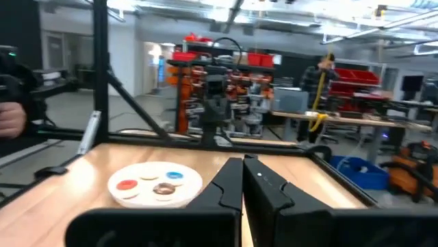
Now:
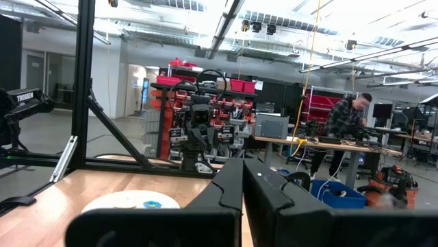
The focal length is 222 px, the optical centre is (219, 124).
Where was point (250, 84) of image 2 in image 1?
[267, 57]
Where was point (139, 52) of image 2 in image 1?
[153, 29]
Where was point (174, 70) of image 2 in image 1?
[189, 46]
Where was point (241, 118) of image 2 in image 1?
[258, 93]
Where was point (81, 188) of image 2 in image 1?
[107, 160]
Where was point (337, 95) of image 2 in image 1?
[360, 67]
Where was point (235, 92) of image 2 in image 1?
[253, 67]
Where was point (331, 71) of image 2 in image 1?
[356, 41]
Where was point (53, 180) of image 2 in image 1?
[80, 152]
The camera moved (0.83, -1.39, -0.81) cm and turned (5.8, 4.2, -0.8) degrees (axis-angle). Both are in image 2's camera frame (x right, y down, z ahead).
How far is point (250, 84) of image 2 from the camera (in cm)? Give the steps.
Same point in image 1: (267, 57)
Lens distortion: small
With the camera's turn undone = (267, 57) rotated by (-5.8, -4.2, 0.8) degrees = (250, 82)
Parallax in y = 82 - 84 = -2 px, too small to triangulate
Depth ~ 229.7 cm
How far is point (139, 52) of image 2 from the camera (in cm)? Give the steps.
Same point in image 1: (153, 29)
Lens distortion: small
With the camera's turn undone = (153, 29) rotated by (-5.8, -4.2, 0.8) degrees = (139, 52)
Parallax in x = 139 - 139 = 0 px, too small to triangulate
Depth ~ 454.1 cm
